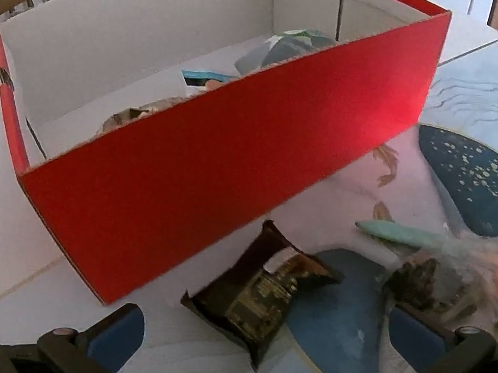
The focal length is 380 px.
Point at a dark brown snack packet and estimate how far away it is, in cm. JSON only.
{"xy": [260, 294], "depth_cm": 18.0}
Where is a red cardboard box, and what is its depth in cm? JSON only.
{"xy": [230, 162], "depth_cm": 18.5}
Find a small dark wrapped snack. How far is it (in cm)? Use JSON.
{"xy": [423, 289], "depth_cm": 18.2}
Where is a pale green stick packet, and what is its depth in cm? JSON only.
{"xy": [403, 233], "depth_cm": 22.6}
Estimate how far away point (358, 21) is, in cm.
29.2
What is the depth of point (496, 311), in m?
0.177
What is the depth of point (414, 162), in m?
0.278
